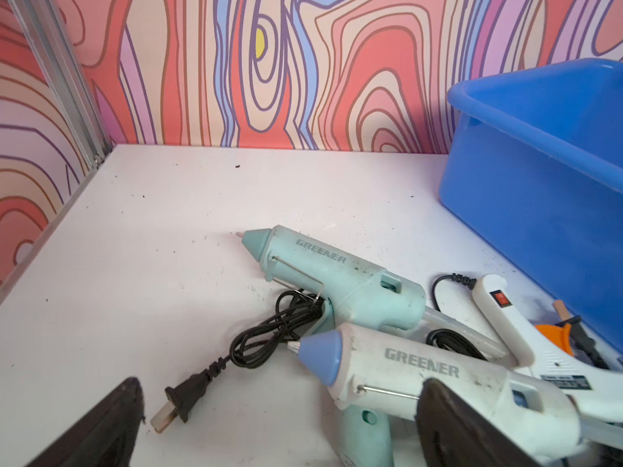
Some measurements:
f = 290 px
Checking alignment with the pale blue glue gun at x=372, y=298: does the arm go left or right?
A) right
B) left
A) right
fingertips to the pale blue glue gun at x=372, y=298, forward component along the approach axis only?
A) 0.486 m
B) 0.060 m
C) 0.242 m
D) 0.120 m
D) 0.120 m
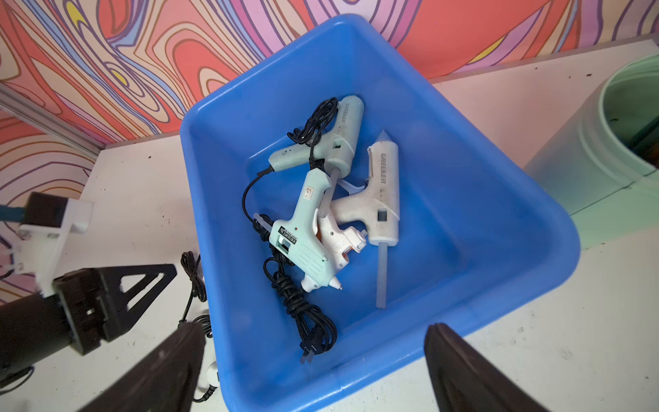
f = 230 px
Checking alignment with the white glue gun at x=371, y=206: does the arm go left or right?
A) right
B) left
A) right
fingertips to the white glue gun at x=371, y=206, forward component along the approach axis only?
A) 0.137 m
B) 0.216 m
B) 0.216 m
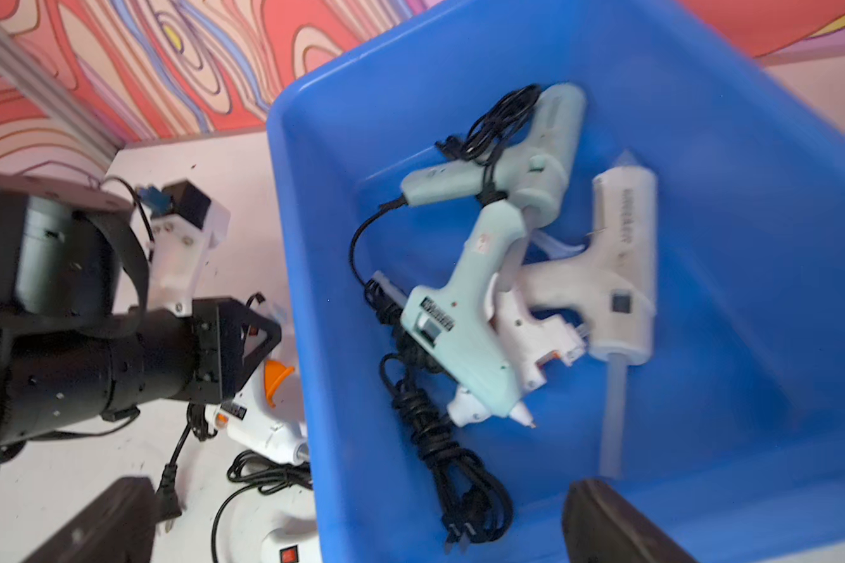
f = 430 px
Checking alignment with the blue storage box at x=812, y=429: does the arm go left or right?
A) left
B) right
B) right
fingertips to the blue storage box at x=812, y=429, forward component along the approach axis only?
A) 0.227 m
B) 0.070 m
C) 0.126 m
C) 0.126 m
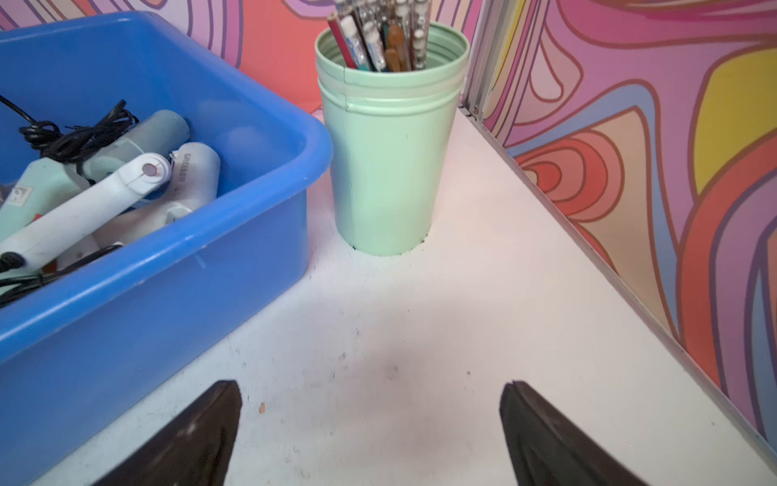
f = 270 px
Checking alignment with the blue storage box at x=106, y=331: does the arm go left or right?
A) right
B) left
B) left
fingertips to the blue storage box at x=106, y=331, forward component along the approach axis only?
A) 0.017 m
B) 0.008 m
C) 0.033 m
C) 0.033 m
